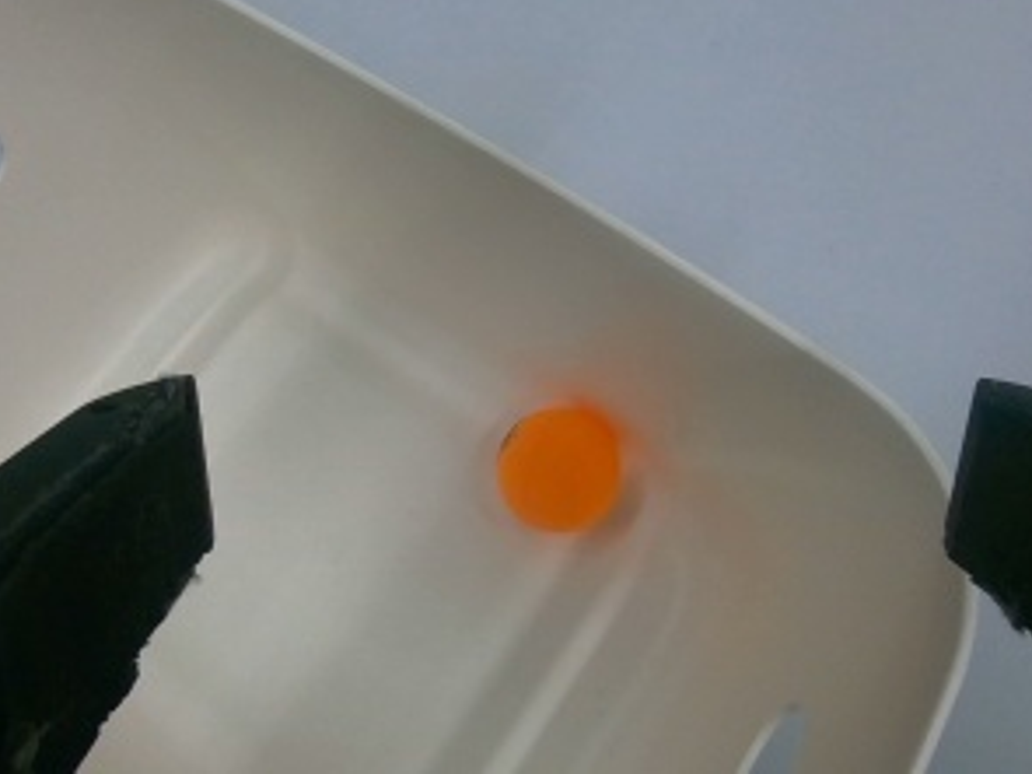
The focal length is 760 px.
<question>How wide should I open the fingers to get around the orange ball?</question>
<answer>My estimate is 4.0 centimeters.</answer>
